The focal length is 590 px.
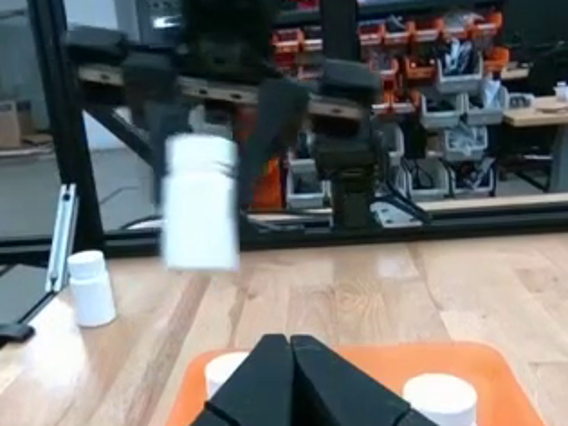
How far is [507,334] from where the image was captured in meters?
0.505

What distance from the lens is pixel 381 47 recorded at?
2.372 m

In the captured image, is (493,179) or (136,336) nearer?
(136,336)

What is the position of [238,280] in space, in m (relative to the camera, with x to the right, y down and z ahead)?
(-0.053, 0.078, 0.668)

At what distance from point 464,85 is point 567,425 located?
2.127m

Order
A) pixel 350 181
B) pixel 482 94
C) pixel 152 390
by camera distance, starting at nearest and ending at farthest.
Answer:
pixel 152 390
pixel 350 181
pixel 482 94

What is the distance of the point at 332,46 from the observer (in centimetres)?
68.3

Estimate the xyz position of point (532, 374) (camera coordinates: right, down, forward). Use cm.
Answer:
(18.3, 12.0, 44.3)

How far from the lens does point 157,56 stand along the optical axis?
0.340 meters

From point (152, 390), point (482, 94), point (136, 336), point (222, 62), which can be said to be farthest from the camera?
point (482, 94)

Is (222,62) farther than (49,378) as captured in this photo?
No

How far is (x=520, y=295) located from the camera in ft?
1.900

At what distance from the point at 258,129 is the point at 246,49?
0.049 m

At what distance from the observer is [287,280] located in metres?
0.658

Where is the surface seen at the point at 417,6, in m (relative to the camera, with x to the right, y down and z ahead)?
(0.496, -0.777, 2.324)

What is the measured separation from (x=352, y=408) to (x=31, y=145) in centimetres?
508.9

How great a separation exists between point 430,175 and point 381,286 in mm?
2008

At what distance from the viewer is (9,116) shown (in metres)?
4.581

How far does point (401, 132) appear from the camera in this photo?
2459mm

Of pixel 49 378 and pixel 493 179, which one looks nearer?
pixel 49 378

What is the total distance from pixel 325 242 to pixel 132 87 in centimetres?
46.8

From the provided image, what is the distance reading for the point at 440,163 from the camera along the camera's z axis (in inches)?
99.63

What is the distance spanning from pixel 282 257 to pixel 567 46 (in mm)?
3412
